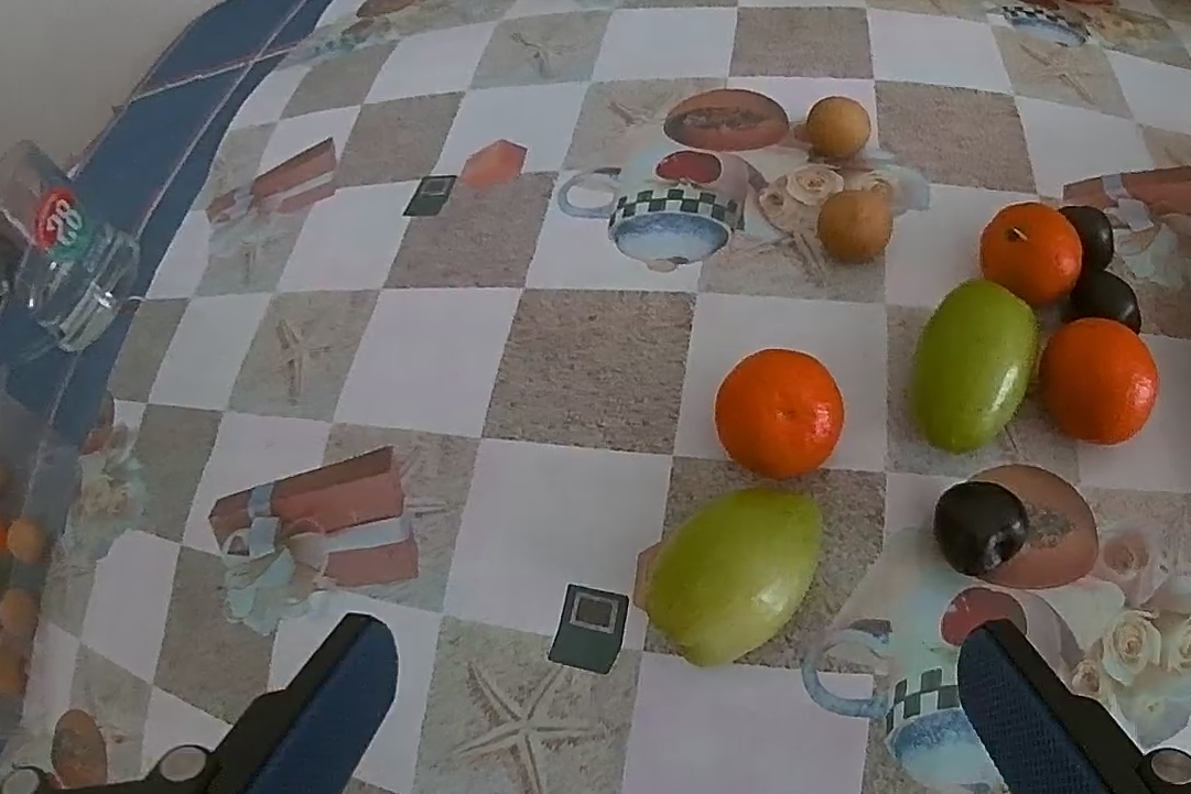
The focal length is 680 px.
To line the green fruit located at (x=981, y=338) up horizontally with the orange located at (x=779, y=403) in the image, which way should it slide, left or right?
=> left
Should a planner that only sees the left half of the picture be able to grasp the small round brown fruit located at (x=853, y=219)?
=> no
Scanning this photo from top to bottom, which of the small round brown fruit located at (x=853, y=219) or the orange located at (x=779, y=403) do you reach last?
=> the orange
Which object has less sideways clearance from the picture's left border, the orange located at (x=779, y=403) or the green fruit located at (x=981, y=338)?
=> the orange
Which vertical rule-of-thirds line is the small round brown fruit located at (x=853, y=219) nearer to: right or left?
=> right
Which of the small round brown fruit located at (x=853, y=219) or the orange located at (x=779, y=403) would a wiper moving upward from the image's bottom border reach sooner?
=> the orange
